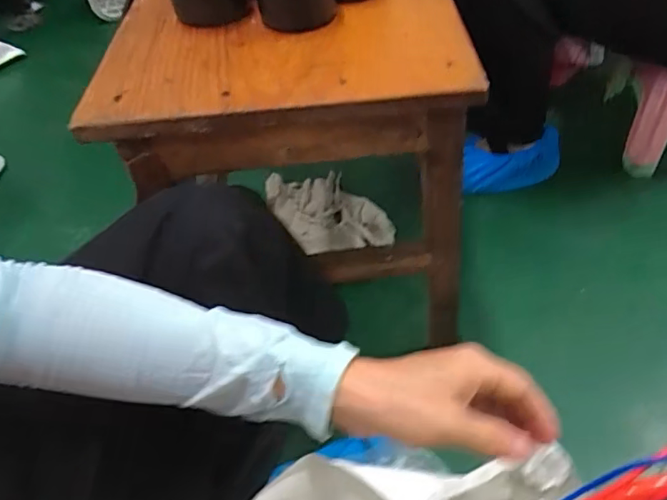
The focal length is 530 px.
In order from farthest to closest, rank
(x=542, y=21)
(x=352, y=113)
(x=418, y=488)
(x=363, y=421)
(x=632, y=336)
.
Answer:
(x=542, y=21) > (x=632, y=336) > (x=418, y=488) > (x=352, y=113) > (x=363, y=421)

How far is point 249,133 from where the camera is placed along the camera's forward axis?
40.6 centimetres

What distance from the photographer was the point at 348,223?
0.87 metres

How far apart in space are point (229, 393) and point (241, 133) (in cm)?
19.3

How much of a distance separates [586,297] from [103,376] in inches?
27.47

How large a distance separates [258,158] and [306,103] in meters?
0.07

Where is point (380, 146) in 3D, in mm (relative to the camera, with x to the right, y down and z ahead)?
(40, -85, 428)

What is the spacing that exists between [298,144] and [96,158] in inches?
45.51

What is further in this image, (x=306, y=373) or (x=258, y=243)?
(x=258, y=243)

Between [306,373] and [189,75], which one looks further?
[189,75]

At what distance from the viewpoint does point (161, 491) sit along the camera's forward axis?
0.45 metres

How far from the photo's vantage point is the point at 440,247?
527mm

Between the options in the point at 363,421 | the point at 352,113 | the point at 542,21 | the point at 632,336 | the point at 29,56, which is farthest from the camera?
the point at 29,56

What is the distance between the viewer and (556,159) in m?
0.91

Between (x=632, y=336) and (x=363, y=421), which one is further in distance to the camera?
(x=632, y=336)

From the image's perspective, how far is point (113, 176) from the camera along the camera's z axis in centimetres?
144.8

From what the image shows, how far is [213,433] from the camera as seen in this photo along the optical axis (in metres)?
0.46

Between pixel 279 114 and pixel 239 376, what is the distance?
0.19 meters

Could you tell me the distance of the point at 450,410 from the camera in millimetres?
284

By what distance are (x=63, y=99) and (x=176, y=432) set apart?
1194mm

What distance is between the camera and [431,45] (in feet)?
1.36

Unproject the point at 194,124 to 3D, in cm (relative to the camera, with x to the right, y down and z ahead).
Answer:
(-9.7, -9.1, 39.3)

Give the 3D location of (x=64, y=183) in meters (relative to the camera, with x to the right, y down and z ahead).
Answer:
(-0.675, -0.173, 1.444)
